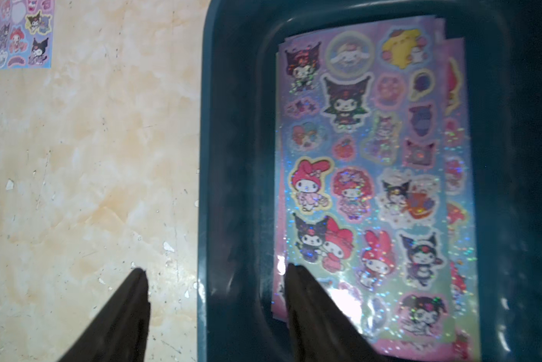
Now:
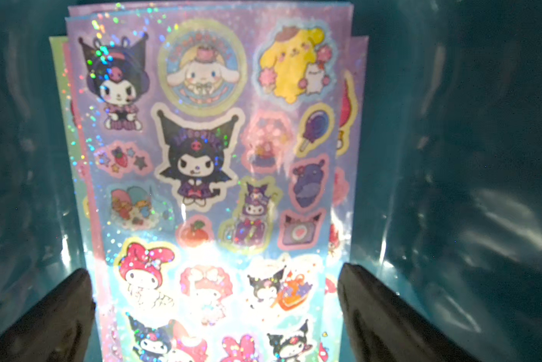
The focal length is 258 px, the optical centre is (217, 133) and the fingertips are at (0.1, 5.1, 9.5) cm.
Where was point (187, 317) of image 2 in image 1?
[337, 212]
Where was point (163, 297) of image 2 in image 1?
[321, 198]
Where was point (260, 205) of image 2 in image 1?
[387, 130]
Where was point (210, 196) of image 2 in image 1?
[354, 123]
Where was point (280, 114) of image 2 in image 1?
[396, 75]
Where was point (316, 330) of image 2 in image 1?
[444, 246]
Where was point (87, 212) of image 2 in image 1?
[277, 143]
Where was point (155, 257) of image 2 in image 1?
[316, 168]
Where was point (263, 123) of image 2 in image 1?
[386, 80]
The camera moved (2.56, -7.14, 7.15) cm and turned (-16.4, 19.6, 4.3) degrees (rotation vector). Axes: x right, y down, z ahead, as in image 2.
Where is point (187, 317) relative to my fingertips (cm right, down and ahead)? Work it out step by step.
In image 1: (337, 212)
Lens distortion: small
Corrected for the turn = (337, 212) rotated by (16.4, -19.6, -4.3) degrees = (240, 127)
Shift in y = 127 − 317 = -190 px
Pixels from centre = 127 − 133 = -6 px
Depth = (focal length × move down − pixels from centre × move ahead) / shift = (258 × (-7.14) − (-6) × 7.15) / (-190) = (-1842.12 − (-42.9)) / (-190) = -1799.22 / (-190) = 9.5 cm
Right of the camera ≈ -1.1 cm
Down from the camera ≈ 6.3 cm
From the fingertips = (right, down, depth) − fingertips = (-1.1, 6.3, 9.5) − (0.1, 5.1, 9.5) = (-1.2, 1.2, 0.0) cm
Between the fingers? maybe
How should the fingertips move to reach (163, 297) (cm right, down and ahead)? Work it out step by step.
In image 1: (321, 198)
Lens distortion: small
Corrected for the turn = (321, 198) rotated by (16.4, -19.6, -4.3) degrees = (227, 116)
Shift in y = 116 − 297 = -181 px
Pixels from centre = 116 − 133 = -17 px
Depth = (focal length × move down − pixels from centre × move ahead) / shift = (258 × (-7.14) − (-17) × 7.15) / (-181) = (-1842.12 − (-121.55)) / (-181) = -1720.57 / (-181) = 9.5 cm
Right of the camera ≈ -2.0 cm
Down from the camera ≈ 5.6 cm
From the fingertips = (right, down, depth) − fingertips = (-2.0, 5.6, 9.5) − (0.1, 5.1, 9.5) = (-2.1, 0.5, 0.0) cm
Between the fingers? maybe
